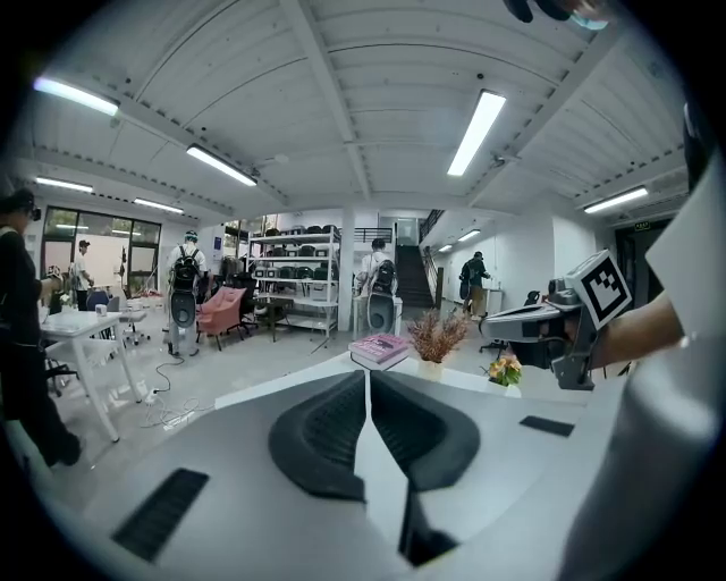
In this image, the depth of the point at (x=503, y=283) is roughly 3.29 meters.
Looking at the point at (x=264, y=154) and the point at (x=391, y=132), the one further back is the point at (x=264, y=154).
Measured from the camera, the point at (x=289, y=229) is 3.16 meters away.
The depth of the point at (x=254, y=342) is 2.36 meters.
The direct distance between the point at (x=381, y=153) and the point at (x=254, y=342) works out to 3.37 meters.
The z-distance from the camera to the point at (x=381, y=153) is 2.01 meters.
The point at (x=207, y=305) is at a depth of 2.03 meters.
